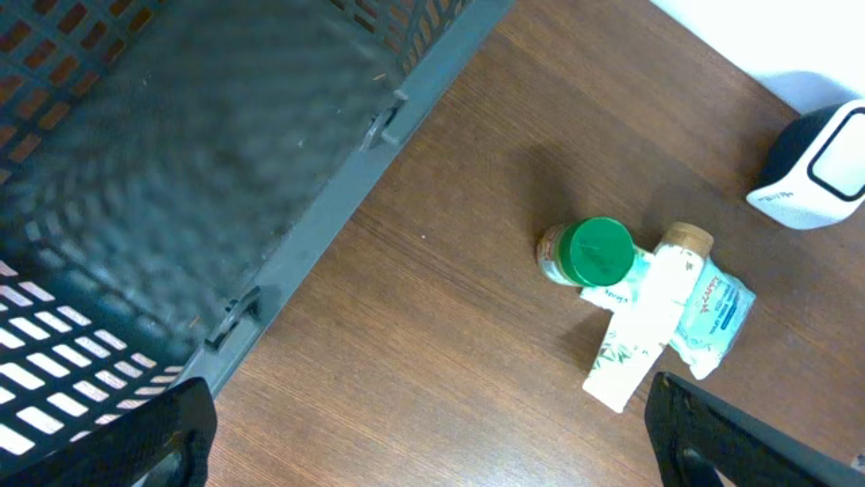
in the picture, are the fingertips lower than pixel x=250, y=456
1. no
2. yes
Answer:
1. no
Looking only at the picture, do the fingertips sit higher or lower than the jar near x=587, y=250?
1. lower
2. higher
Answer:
1. lower
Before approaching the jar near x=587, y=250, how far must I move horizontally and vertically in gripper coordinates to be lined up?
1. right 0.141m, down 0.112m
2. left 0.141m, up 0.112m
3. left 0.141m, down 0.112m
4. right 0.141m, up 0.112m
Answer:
1. right 0.141m, down 0.112m
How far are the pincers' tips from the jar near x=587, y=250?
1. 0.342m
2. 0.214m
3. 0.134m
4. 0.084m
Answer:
1. 0.342m
